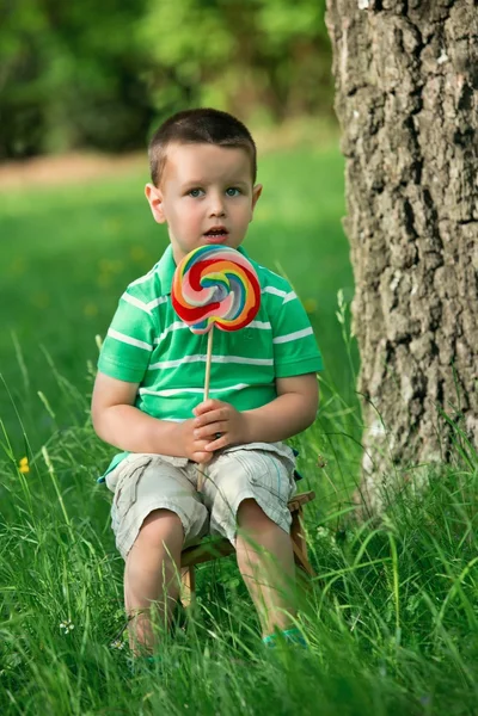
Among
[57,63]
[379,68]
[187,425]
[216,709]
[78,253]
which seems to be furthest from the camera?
[57,63]

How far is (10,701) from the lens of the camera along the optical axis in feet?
16.3

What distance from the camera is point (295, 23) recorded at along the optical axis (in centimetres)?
5422

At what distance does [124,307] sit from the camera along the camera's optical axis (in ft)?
18.8

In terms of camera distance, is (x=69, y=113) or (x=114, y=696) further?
(x=69, y=113)

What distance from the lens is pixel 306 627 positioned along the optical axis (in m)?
4.89

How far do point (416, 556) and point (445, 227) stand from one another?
1.18m

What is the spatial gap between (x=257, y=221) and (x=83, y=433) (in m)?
14.7

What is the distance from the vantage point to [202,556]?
5.42m

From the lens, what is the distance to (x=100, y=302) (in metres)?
16.2

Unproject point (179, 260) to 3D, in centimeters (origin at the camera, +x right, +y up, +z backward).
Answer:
(-15, 25, -584)

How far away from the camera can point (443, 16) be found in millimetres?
6263

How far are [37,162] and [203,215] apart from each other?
44.7 metres

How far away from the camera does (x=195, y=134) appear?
5.67 m

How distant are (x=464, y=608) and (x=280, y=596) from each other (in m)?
0.46

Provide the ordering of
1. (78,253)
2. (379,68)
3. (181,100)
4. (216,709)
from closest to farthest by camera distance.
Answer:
(216,709) → (379,68) → (78,253) → (181,100)

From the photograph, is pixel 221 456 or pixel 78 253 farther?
pixel 78 253

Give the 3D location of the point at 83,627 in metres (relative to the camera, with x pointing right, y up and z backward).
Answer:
(-0.37, -0.64, -5.37)

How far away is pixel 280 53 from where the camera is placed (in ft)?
190

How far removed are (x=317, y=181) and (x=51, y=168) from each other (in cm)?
2000

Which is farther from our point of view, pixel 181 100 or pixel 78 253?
pixel 181 100

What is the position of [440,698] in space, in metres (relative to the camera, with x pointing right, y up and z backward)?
(0.38, -0.64, -4.22)

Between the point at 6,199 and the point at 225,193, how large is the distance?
91.4 ft
